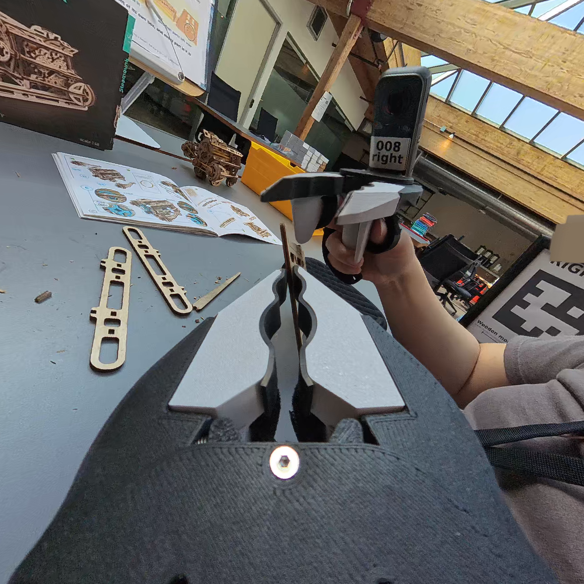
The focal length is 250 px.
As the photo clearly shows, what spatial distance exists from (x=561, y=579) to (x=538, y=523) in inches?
1.08

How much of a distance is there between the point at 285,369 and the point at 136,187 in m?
0.303

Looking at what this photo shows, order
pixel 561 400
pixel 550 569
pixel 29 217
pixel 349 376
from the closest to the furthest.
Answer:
1. pixel 349 376
2. pixel 550 569
3. pixel 29 217
4. pixel 561 400

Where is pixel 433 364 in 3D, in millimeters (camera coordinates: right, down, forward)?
(205, 105, 355)

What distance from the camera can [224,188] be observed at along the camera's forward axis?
21.75 inches

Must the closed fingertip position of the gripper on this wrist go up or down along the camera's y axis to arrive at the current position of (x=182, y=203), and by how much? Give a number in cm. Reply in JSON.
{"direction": "up", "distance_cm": 11.2}

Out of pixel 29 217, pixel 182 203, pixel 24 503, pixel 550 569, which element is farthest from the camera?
pixel 182 203

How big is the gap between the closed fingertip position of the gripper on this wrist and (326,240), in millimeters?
139

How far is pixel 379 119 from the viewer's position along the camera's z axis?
23.3cm

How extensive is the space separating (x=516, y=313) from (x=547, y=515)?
601 mm

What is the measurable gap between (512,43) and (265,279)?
5.014m

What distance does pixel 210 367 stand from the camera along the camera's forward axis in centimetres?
7.5

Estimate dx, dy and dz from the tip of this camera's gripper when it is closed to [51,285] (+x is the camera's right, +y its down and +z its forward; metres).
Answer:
(-0.162, 0.010, 0.013)

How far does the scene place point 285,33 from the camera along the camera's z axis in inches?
172.79

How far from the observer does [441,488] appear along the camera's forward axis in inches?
1.83

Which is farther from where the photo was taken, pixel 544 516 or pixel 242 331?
pixel 544 516

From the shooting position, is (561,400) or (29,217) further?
(561,400)

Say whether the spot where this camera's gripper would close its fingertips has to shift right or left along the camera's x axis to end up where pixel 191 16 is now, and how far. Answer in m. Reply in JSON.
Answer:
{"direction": "left", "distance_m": 0.180}

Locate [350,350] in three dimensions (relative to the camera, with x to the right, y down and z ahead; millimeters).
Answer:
(19, 19, 80)

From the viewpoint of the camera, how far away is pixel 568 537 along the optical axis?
147mm

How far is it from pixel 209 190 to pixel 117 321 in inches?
15.22

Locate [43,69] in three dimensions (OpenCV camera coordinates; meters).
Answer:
(-0.284, -0.255, 0.280)

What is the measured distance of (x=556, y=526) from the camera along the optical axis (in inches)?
6.05

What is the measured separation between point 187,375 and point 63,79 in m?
0.433

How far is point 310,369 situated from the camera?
0.074 metres

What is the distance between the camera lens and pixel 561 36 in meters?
2.828

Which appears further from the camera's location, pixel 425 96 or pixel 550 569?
pixel 425 96
